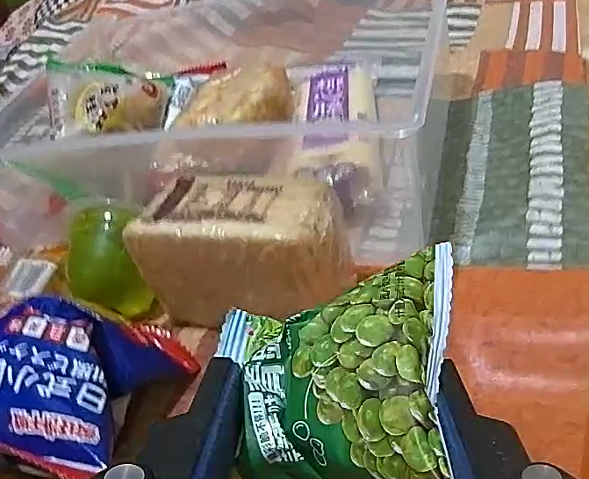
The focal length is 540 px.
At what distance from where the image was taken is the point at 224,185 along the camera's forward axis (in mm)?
203

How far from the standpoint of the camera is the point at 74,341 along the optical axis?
16.8 centimetres

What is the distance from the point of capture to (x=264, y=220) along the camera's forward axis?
0.591ft

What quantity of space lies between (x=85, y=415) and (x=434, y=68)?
6.67 inches

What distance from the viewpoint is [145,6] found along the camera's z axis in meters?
0.670

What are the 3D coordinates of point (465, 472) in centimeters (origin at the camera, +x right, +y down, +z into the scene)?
(2.7, 3.7, 7.8)

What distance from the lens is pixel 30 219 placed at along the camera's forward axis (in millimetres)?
277

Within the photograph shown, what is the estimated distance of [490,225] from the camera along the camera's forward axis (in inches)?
8.72

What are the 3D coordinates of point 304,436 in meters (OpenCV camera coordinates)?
(0.002, 0.037, 0.099)

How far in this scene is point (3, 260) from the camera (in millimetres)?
317

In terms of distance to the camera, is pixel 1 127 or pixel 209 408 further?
pixel 1 127

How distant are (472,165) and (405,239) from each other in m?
0.069

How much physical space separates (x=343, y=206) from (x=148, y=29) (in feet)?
0.734

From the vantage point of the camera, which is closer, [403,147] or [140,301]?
[403,147]

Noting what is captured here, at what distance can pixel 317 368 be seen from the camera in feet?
0.342

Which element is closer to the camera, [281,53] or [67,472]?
[67,472]

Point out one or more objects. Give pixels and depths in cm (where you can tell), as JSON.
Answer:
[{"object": "clear plastic bin", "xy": [413, 101]}, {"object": "blue snack bag", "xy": [26, 391], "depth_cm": 14.8}, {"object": "wrapped loaf", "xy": [237, 242], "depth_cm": 17.9}, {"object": "green pea snack bag", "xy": [355, 382], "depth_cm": 9.9}, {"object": "green jelly cup", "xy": [101, 259], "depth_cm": 22.0}]

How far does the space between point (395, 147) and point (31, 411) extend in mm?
143
